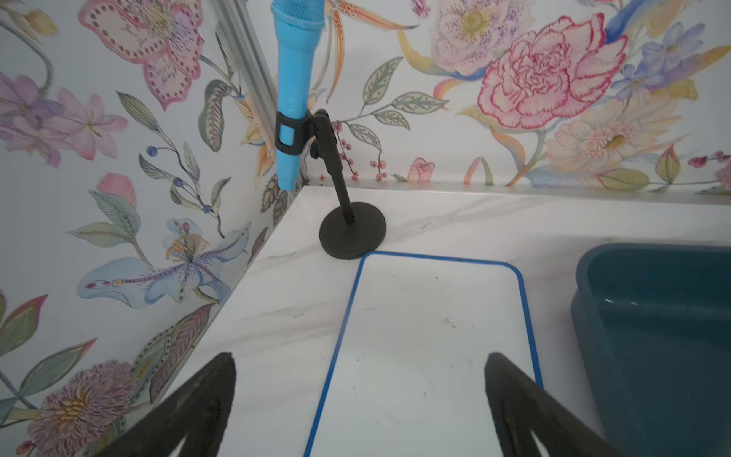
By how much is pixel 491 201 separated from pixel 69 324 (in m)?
0.553

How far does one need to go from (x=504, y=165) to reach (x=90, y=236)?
569mm

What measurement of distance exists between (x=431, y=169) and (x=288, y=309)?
1.108 feet

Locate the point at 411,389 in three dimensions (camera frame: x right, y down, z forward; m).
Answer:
(0.050, 0.157, 0.259)

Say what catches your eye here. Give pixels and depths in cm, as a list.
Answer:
- blue-framed whiteboard (426, 336): 29.1 cm
- table (277, 308): 35.3 cm

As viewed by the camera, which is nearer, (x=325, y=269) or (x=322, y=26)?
(x=322, y=26)

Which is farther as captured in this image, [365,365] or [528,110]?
[528,110]

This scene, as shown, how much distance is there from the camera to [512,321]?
286mm

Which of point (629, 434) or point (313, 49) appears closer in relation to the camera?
point (629, 434)

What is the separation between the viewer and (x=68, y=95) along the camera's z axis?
24.8 cm

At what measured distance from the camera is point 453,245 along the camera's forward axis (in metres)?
0.372

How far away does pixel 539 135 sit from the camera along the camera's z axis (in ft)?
1.281

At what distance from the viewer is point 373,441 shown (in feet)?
0.775

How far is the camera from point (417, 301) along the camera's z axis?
0.324 metres

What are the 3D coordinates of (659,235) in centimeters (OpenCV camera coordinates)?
(37.8, 1.5, 32.4)

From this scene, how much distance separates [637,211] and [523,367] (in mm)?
287

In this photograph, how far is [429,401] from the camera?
0.249 m

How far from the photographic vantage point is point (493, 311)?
0.297 metres
